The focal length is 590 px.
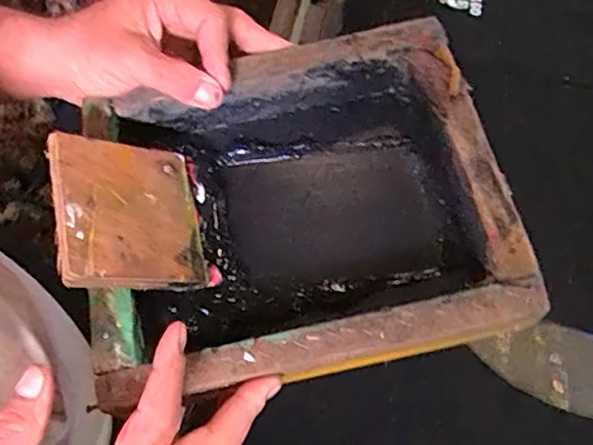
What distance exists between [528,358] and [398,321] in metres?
0.232

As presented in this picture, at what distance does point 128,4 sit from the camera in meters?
0.388

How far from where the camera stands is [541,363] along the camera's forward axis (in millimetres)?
516

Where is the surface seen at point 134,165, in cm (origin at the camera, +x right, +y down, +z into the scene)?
(-10.8, -3.8, 39.3)

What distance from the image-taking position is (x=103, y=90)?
394 millimetres

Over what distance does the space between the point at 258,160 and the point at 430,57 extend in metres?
0.146

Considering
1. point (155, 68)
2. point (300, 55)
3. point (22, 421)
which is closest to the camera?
point (22, 421)

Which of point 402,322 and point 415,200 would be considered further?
point 415,200

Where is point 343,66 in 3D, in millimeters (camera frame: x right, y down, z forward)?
(34, -114, 431)

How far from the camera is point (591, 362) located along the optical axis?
1.702 feet

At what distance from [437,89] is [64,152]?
0.824ft

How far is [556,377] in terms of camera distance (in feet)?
1.675

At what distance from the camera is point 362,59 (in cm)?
42.8

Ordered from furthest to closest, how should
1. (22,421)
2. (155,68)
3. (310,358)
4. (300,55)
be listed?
(300,55) → (155,68) → (310,358) → (22,421)

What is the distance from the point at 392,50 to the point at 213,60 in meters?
0.129

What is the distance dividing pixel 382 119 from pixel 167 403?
0.267 metres

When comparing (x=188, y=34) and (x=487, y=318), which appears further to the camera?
(x=188, y=34)

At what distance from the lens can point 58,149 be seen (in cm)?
36.5

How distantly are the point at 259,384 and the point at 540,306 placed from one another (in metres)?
0.169

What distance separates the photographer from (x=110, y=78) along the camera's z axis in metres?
0.384

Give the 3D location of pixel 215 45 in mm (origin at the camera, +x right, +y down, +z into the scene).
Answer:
(-55, -121, 403)

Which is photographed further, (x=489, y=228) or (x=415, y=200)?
(x=415, y=200)

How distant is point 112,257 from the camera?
353 mm
